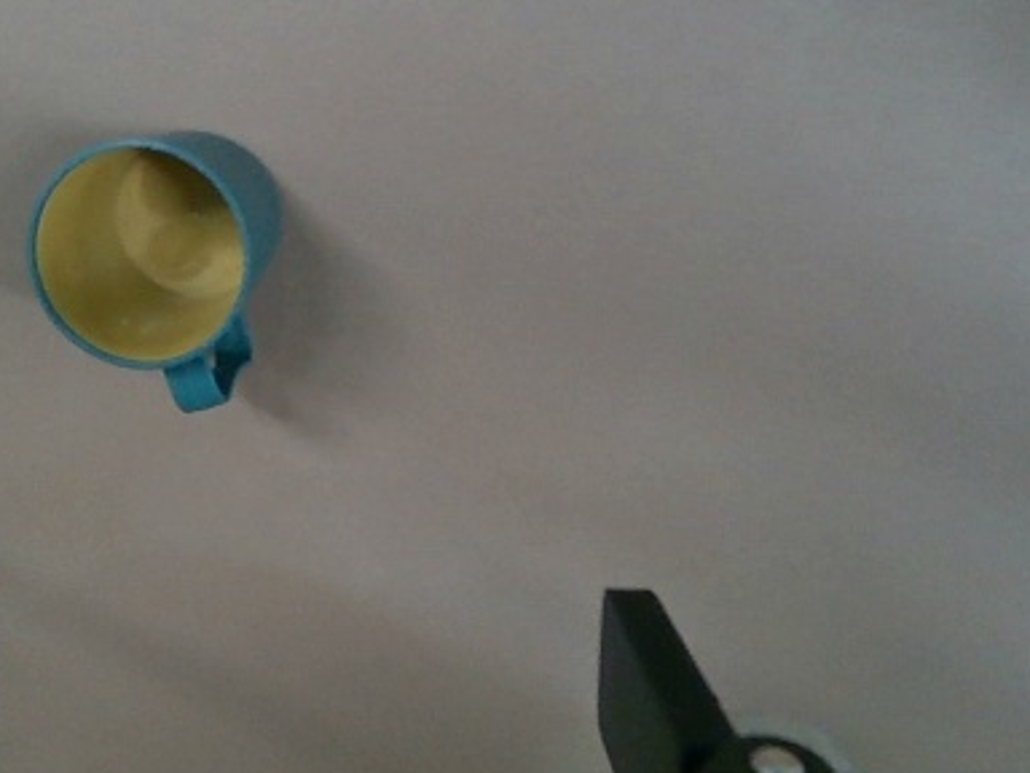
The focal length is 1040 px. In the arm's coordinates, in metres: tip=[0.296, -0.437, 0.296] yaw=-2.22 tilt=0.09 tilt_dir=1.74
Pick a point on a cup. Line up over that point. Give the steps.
Cup: at (154, 237)
Spot straight below the gripper: (383, 284)
Error right in the image ≈ -0.102 m
Error up in the image ≈ 0.022 m
Image right, in the arm's axes = (cos(yaw), sin(yaw)) = (cos(-2.22), sin(-2.22)) = (-0.605, -0.797)
Image up, in the arm's axes = (-sin(yaw), cos(yaw)) = (0.797, -0.605)
Move = error right * image right + error up * image up = -0.102 * (-0.605, -0.797) + 0.022 * (0.797, -0.605) = (0.079, 0.068) m
Goal = tip + move = (0.296, -0.437) + (0.079, 0.068) = (0.375, -0.369) m
Length of the move = sqrt(0.079^2 + 0.068^2) = 0.104 m
Lined up to begin with (within 0.02 m)? 0.104 >= 0.02, so no
